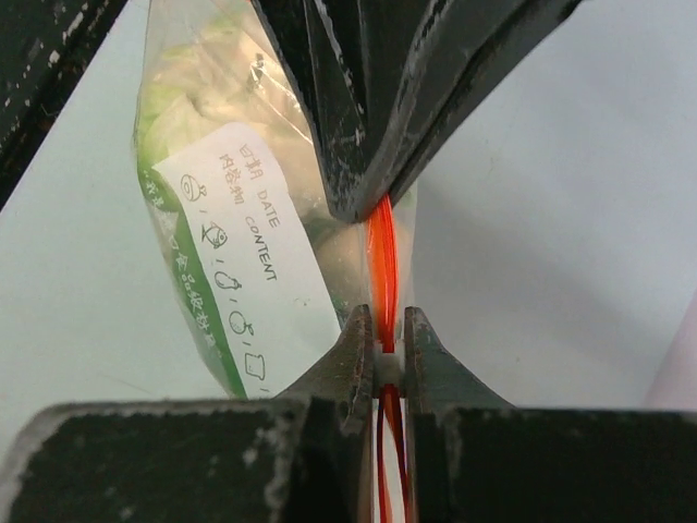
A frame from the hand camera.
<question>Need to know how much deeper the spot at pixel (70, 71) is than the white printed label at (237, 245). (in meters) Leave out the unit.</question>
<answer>0.143</answer>
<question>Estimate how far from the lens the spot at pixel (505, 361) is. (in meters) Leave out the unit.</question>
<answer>0.486</answer>
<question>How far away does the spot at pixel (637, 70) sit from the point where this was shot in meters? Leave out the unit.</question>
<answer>0.488</answer>
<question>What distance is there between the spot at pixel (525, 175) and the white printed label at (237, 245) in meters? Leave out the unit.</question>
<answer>0.367</answer>
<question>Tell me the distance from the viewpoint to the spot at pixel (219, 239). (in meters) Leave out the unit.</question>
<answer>0.172</answer>
